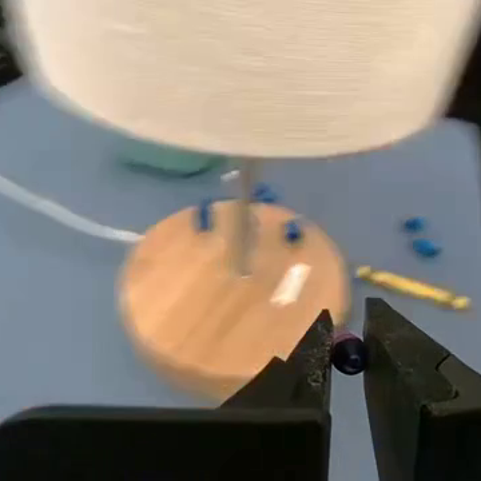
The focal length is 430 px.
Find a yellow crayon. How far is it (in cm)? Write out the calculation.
Pixel: (413, 287)
Opposite edges: (357, 270), (469, 305)
Size in the image = √((469 − 357)² + (305 − 270)²) = 117 px
Actual size ≈ 8.5 cm
Depth = focal length × actual size ÷ size in the image = 430 × 8.5 ÷ 117 = 31.2 cm
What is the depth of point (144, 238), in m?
0.283
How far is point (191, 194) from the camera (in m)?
0.370
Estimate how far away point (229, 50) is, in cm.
10.8
